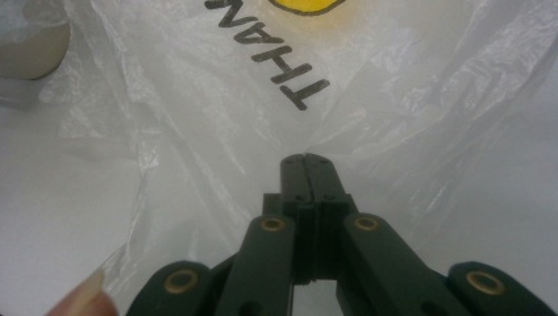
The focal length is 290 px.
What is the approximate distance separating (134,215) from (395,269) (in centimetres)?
17.5

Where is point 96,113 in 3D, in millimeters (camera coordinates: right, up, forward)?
(-155, 38, 243)

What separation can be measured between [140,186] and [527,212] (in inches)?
8.60

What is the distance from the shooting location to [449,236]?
0.133 meters

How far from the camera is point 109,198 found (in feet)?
0.648

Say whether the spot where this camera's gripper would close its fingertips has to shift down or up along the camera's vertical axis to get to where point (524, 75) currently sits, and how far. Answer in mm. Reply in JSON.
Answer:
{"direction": "up", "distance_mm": 53}

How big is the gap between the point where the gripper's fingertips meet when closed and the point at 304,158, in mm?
13

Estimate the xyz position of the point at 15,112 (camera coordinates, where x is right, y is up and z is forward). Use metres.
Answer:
(-0.256, 0.044, 0.276)

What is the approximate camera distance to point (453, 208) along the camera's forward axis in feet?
0.454

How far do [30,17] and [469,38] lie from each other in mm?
363

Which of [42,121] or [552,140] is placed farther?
[42,121]

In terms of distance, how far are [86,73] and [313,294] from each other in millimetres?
288

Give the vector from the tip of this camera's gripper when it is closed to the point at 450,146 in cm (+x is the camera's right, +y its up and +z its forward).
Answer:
(8.6, 1.3, 4.4)

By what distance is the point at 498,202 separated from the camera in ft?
0.436

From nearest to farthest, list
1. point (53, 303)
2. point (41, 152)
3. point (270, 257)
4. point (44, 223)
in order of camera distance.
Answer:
point (270, 257), point (53, 303), point (44, 223), point (41, 152)

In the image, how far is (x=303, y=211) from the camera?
81 millimetres

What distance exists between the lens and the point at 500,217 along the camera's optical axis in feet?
0.425

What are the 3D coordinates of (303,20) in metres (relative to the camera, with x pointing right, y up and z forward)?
(0.020, 0.113, 0.235)

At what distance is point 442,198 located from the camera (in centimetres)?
14.4

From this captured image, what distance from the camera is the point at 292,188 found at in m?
0.089

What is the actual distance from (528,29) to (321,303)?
20.1 centimetres

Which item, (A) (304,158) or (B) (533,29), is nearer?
(A) (304,158)

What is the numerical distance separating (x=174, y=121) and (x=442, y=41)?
199mm

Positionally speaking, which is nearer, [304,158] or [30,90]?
[304,158]

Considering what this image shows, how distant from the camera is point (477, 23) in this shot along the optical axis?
0.602 ft

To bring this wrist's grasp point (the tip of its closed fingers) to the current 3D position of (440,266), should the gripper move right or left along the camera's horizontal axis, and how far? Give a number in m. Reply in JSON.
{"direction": "right", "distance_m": 0.064}

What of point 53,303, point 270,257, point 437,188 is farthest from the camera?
point 53,303
